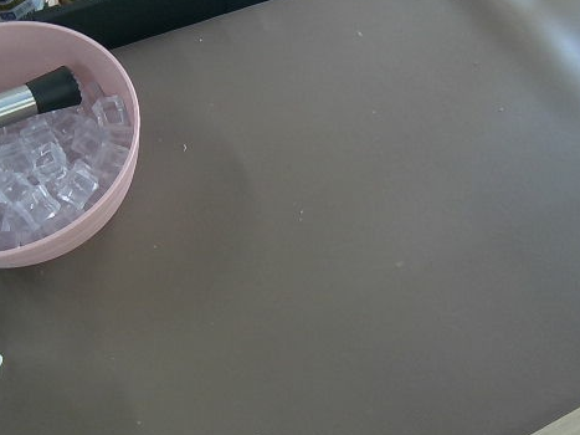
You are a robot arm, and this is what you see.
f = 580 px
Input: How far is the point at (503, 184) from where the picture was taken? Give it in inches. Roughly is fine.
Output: The camera is 21 in from the point at (503, 184).
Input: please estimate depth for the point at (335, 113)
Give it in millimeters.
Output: Roughly 545 mm from the viewpoint.
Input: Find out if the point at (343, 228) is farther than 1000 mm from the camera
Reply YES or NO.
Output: NO
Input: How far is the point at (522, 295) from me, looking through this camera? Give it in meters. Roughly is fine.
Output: It's 0.48 m away.
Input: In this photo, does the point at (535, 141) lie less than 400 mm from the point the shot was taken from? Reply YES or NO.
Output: NO
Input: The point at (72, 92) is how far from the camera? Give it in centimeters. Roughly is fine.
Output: It's 44 cm away.
